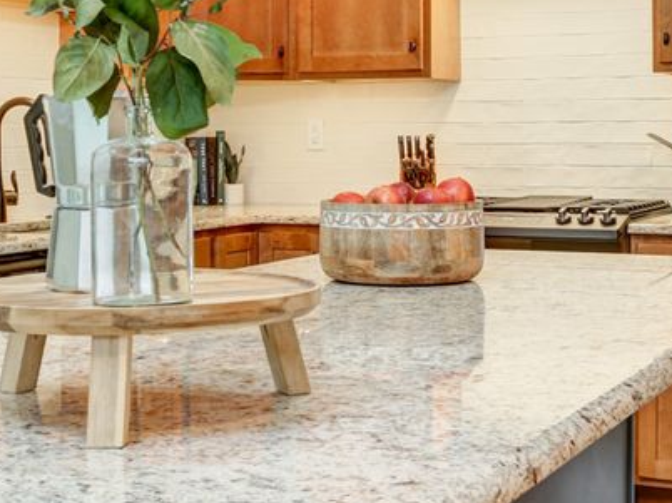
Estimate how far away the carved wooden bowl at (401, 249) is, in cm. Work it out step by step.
Edges: (318, 244), (484, 244)
Real size ≈ 28.7 cm
Size in the image = 484 − 318 = 166 px
Focal length ≈ 1350 px
Depth = focal length × real size / size in the image = 1350 × 28.7 / 166 = 233.4 cm
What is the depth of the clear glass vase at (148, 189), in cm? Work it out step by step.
Edges: (142, 100), (141, 307)
Real size ≈ 19.6 cm
Size in the image = √((142 − 141)² + (307 − 100)²) = 207 px
Depth = focal length × real size / size in the image = 1350 × 19.6 / 207 = 127.8 cm
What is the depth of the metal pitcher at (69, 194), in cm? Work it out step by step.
Edges: (73, 101), (75, 292)
Real size ≈ 21.0 cm
Size in the image = √((75 − 73)² + (292 − 101)²) = 191 px
Depth = focal length × real size / size in the image = 1350 × 21.0 / 191 = 148.4 cm
